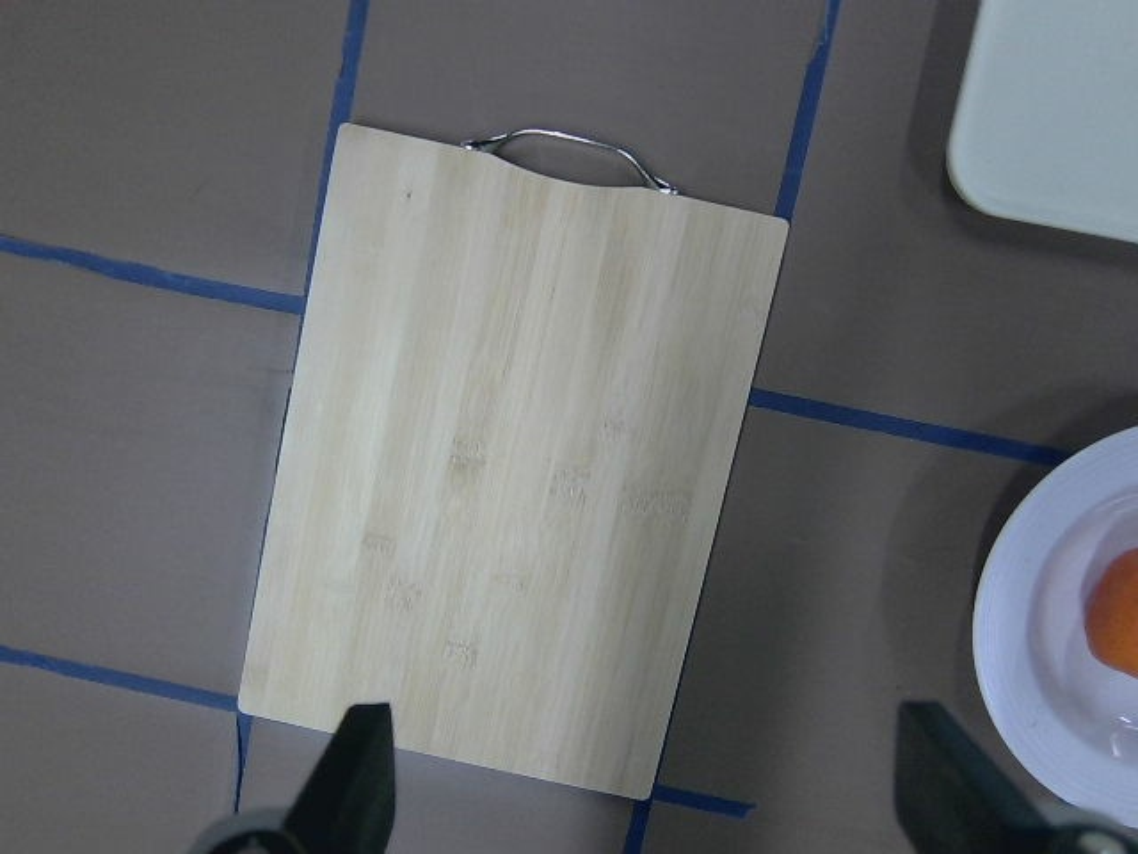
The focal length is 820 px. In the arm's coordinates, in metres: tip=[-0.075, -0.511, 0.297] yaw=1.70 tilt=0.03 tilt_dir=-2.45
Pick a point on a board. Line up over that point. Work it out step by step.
Board: at (527, 356)
Going straight down, the gripper lands at: (610, 490)
Gap right in the picture ≈ -0.043 m
Gap up in the picture ≈ 0.074 m
Picture right, in the arm's axes = (cos(yaw), sin(yaw)) = (cos(1.70), sin(1.70)) = (-0.129, 0.992)
Picture up, in the arm's axes = (-sin(yaw), cos(yaw)) = (-0.992, -0.129)
Move = gap right × picture right + gap up × picture up = -0.043 × (-0.129, 0.992) + 0.074 × (-0.992, -0.129) = (-0.068, -0.052) m
Goal = tip + move = (-0.075, -0.511) + (-0.068, -0.052) = (-0.143, -0.563) m
Distance to move = √((-0.068)² + (-0.052)²) = 0.086 m
Lined up before the move (within 0.02 m)? 0.086 ≥ 0.02, so no
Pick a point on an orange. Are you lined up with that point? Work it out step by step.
Orange: at (1112, 609)
Going straight down, the gripper lands at: (610, 490)
Gap right in the picture ≈ 0.266 m
Gap up in the picture ≈ -0.067 m
Picture right, in the arm's axes = (cos(yaw), sin(yaw)) = (cos(1.70), sin(1.70)) = (-0.129, 0.992)
Picture up, in the arm's axes = (-sin(yaw), cos(yaw)) = (-0.992, -0.129)
Move = gap right × picture right + gap up × picture up = 0.266 × (-0.129, 0.992) + (-0.067) × (-0.992, -0.129) = (0.032, 0.273) m
Goal = tip + move = (-0.075, -0.511) + (0.032, 0.273) = (-0.043, -0.238) m
Distance to move = √(0.032² + 0.273²) = 0.275 m
Lined up (within 0.02 m)? 0.275 ≥ 0.02, so no
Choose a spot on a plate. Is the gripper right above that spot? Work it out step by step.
Plate: at (1064, 710)
Going straight down, the gripper lands at: (610, 490)
Gap right in the picture ≈ 0.245 m
Gap up in the picture ≈ -0.126 m
Picture right, in the arm's axes = (cos(yaw), sin(yaw)) = (cos(1.70), sin(1.70)) = (-0.129, 0.992)
Picture up, in the arm's axes = (-sin(yaw), cos(yaw)) = (-0.992, -0.129)
Move = gap right × picture right + gap up × picture up = 0.245 × (-0.129, 0.992) + (-0.126) × (-0.992, -0.129) = (0.093, 0.259) m
Goal = tip + move = (-0.075, -0.511) + (0.093, 0.259) = (0.018, -0.252) m
Distance to move = √(0.093² + 0.259²) = 0.275 m
Lined up (within 0.02 m)? 0.275 ≥ 0.02, so no
